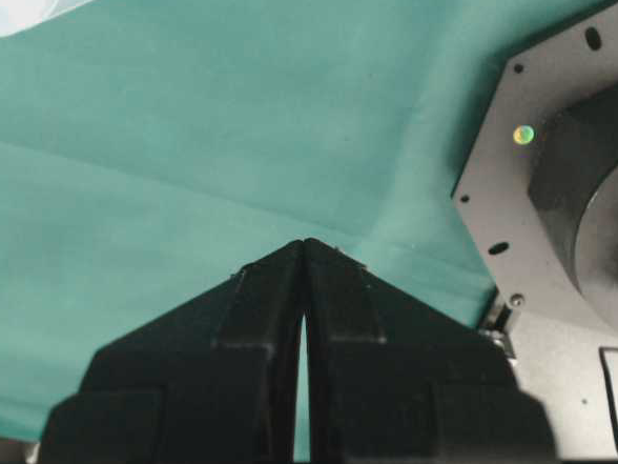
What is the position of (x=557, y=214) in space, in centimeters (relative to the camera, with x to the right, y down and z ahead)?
(14.0, -1.0, 38.4)

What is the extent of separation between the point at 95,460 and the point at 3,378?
483 mm

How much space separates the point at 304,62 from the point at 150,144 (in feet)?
0.35

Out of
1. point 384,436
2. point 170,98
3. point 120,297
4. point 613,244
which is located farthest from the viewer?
point 120,297

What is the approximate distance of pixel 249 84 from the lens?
0.40m

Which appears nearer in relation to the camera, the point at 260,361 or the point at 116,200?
the point at 260,361

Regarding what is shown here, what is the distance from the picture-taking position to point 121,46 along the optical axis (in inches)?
15.53

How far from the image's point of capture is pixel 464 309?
44.8cm

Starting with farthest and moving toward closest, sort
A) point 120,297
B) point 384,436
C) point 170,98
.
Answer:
1. point 120,297
2. point 170,98
3. point 384,436

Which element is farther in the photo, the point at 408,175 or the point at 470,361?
the point at 408,175

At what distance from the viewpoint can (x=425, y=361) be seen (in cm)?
8.3

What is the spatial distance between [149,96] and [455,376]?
1.173 feet

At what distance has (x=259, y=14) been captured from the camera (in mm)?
380

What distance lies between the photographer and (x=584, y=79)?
1.171 feet

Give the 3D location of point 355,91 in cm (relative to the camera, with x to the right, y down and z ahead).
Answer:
(2.7, -8.1, 39.4)

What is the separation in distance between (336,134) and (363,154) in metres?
0.02

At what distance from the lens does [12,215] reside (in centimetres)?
44.8

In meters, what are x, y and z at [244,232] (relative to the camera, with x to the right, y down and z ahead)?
(-0.042, 0.000, 0.440)

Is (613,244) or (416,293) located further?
(416,293)

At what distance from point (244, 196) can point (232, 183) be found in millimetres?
11

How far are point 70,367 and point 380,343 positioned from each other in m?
0.46

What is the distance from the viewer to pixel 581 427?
1.562 feet

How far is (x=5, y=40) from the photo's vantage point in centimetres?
39.8
